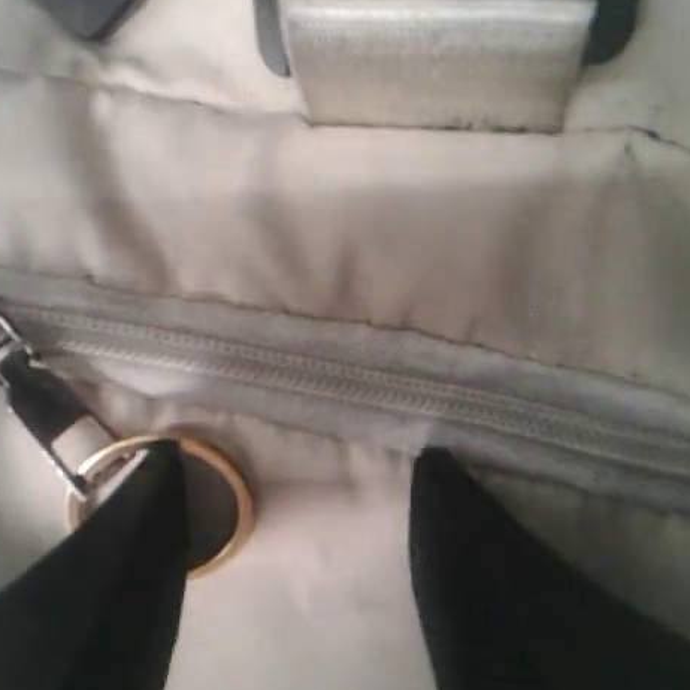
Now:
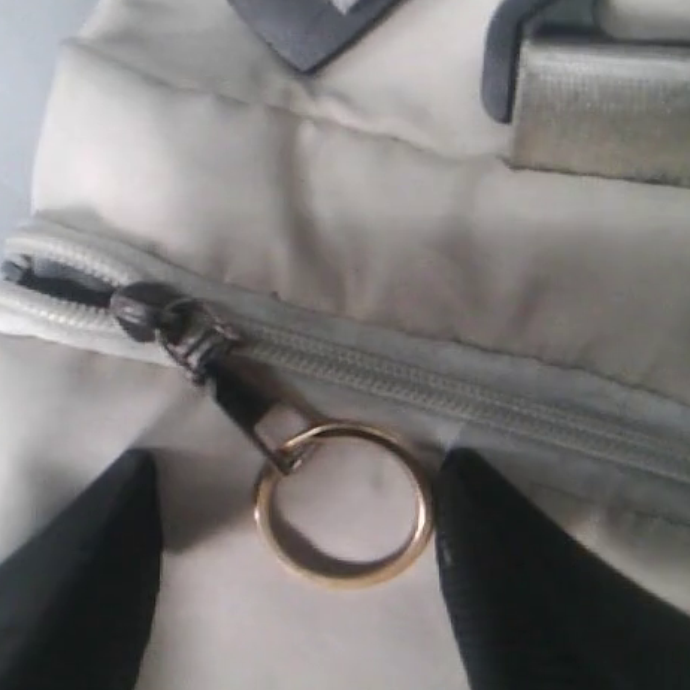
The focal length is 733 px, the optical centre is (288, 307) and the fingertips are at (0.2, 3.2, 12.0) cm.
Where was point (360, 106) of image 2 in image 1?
[155, 70]
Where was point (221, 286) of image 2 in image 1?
[26, 276]
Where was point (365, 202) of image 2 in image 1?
[170, 172]
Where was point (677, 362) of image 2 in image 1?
[495, 314]
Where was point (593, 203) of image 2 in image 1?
[394, 156]
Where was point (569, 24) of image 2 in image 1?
out of view
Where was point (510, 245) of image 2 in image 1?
[319, 207]
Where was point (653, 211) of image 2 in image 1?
[451, 159]
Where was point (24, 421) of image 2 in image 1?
out of view
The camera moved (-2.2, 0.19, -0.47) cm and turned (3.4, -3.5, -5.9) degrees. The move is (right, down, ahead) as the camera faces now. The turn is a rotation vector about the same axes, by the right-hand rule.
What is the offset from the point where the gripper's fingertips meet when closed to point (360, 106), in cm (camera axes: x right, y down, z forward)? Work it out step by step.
Same point in image 1: (155, 70)
Lens distortion: small
Without the rotation = (155, 70) rotated by (-3.4, 3.5, 5.9) degrees = (225, 109)
Shift in x = 225 - 360 = -135 px
Pixels from centre = 225 - 288 = -63 px
Depth = (focal length * move right - pixels from centre * move ahead) / shift = (733 * (-2.2) - (-63) * (-0.47)) / (-135) = (-1612.6 - 29.61) / (-135) = -1642.21 / (-135) = 12.2 cm
Right of the camera = (x - centre x) * depth / focal length = (360 - 288) * 12.2 / 733 = 1.2 cm
Down from the camera = (y - centre y) * depth / focal length = (106 - 307) * 12.2 / 733 = -3.3 cm
Offset = (right, down, depth) - fingertips = (1.2, -3.3, 12.2) - (0.2, 3.2, 12.0) = (1.0, -6.5, 0.2) cm
Between the fingers? no
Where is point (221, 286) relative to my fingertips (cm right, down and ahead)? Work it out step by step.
Same point in image 1: (26, 276)
Lens distortion: small
Without the rotation = (26, 276) rotated by (-3.4, 3.5, 5.9) degrees = (78, 296)
Shift in x = 78 - 221 = -143 px
Pixels from centre = 78 - 288 = -210 px
Depth = (focal length * move right - pixels from centre * move ahead) / shift = (733 * (-2.2) - (-210) * (-0.47)) / (-143) = (-1612.6 - 98.7) / (-143) = -1711.3 / (-143) = 12.0 cm
Right of the camera = (x - centre x) * depth / focal length = (221 - 288) * 12.0 / 733 = -1.1 cm
Down from the camera = (y - centre y) * depth / focal length = (286 - 307) * 12.0 / 733 = -0.3 cm
Offset = (right, down, depth) - fingertips = (-1.1, -0.3, 12.0) - (0.2, 3.2, 12.0) = (-1.3, -3.5, 0.0) cm
Between the fingers? no
